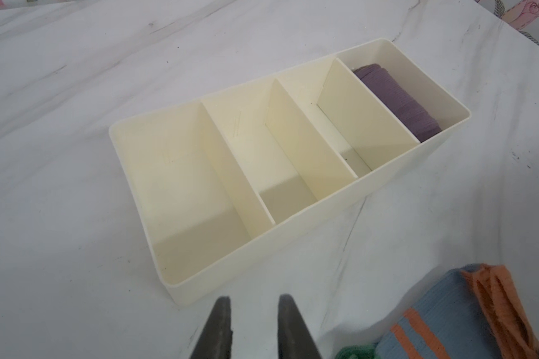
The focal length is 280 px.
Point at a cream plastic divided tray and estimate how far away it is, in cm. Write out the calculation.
Pixel: (299, 170)
Edge pixels: (140, 217), (463, 105)
Size in the image = sqrt((463 - 140)**2 + (217 - 105)**2) = 342 px
Actual size ~ 30.7 cm
Depth = focal length * actual size / size in the image = 280 * 30.7 / 342 = 25.1 cm
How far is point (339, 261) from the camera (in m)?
0.239
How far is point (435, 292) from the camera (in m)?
0.232
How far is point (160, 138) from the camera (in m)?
0.236
